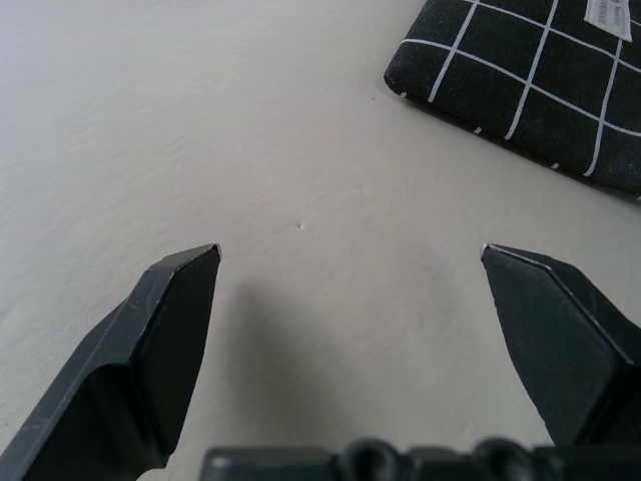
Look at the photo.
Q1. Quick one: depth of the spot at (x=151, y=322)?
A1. 0.065 m.

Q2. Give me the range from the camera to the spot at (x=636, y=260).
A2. 0.160 m.

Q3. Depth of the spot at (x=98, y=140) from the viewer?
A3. 0.142 m.

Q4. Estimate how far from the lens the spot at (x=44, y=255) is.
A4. 0.118 m.

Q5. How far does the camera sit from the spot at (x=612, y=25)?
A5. 0.193 m.

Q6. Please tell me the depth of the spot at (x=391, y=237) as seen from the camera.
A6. 0.141 m.

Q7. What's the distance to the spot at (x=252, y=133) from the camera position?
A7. 0.153 m.

